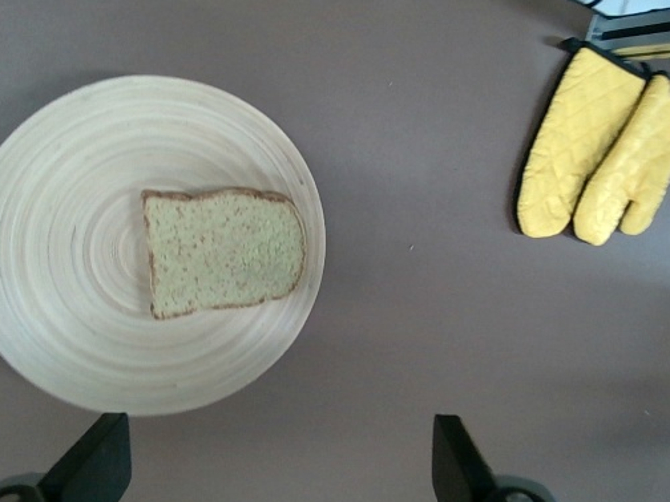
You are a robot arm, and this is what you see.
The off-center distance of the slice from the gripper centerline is 6.9 cm to the left.
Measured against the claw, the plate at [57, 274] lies left.
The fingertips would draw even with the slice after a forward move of 31.3 cm.
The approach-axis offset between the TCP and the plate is 27.8 cm.
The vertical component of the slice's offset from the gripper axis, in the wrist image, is 3.5 cm up.
